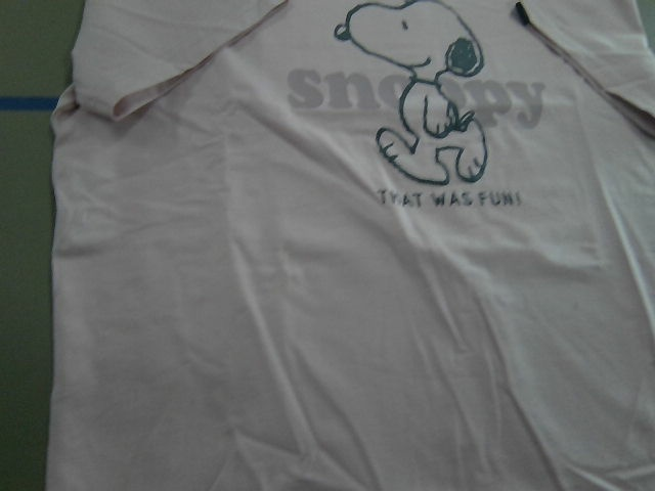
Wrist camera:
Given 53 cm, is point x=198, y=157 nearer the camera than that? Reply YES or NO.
YES

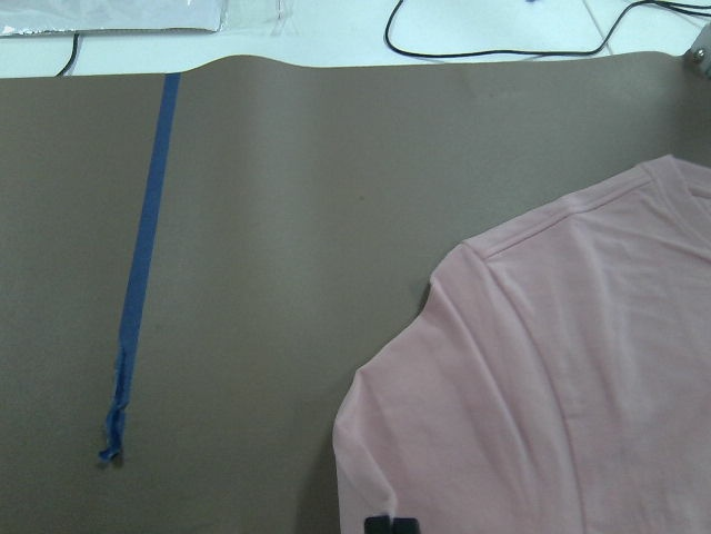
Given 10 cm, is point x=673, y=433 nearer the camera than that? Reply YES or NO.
NO

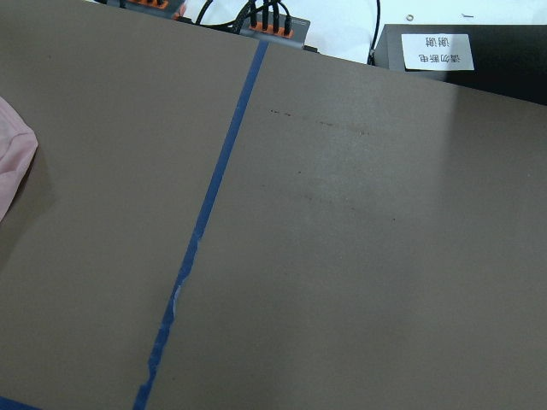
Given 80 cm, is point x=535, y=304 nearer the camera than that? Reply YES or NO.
YES

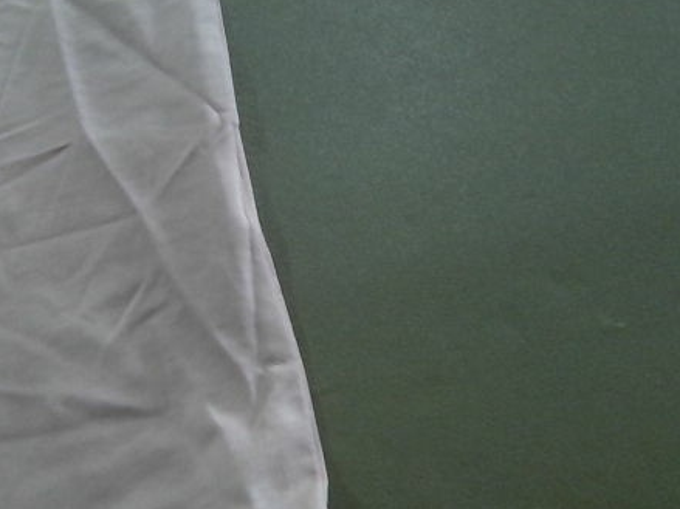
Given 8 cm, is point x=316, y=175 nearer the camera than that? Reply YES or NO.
NO

